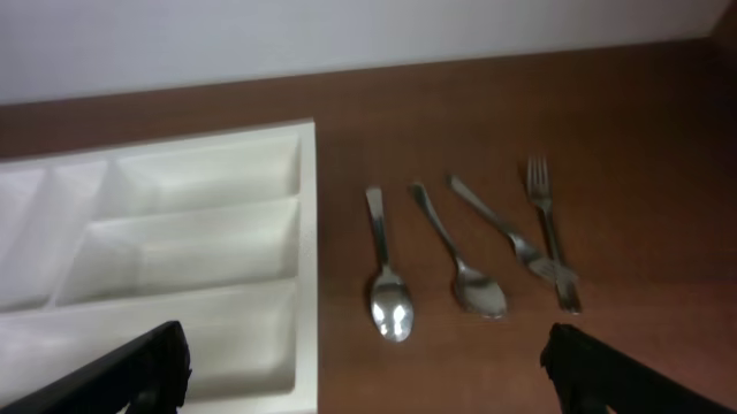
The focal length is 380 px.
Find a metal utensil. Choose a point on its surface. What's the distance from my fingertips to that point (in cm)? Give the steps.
Where the fingertips would meet: pixel (364, 342), depth: about 9.5 cm
Metal utensil: pixel (538, 263), depth: about 38.6 cm
Forward = object depth - fingertip depth = 38.6 - 9.5 = 29.1 cm
Right of the fingertips: about 18.0 cm
Down from the fingertips: about 2.6 cm
Total distance = sqrt(forward^2 + right^2 + down^2) = sqrt(29.1^2 + 18.0^2 + 2.6^2) = 34.3 cm
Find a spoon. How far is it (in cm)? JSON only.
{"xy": [479, 293], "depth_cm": 34.9}
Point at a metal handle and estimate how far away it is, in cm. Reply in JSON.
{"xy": [372, 191], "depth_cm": 46.2}
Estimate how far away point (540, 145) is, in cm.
48.8
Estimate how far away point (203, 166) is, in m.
0.490
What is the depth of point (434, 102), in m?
0.556
